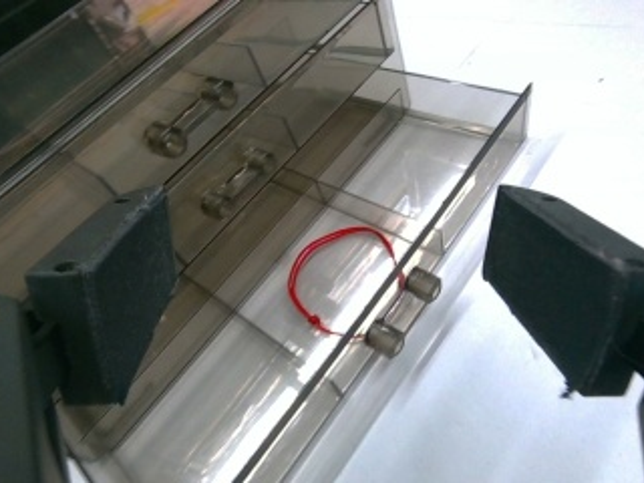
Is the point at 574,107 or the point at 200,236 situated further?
the point at 574,107

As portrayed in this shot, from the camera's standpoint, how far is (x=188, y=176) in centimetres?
15.9

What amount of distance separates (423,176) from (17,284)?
174 millimetres

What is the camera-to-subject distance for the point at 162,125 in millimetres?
143

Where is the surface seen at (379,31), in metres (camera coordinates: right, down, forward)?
(0.027, -0.101, 0.210)

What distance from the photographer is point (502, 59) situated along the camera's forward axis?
10.03 inches

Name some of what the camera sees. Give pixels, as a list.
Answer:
- lowest drawer (355, 302)

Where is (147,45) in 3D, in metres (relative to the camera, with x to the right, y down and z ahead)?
(-0.101, -0.114, 0.249)

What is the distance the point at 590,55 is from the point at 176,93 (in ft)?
0.712

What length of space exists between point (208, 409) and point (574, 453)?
129mm

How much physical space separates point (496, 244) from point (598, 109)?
0.152 m

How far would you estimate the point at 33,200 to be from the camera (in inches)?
4.90

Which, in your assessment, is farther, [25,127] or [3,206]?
[25,127]

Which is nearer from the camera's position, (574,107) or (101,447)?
(101,447)

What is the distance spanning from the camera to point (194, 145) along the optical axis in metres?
0.154

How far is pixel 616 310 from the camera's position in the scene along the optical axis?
2.87 inches

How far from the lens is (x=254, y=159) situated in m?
0.174

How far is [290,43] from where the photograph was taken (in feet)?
0.571
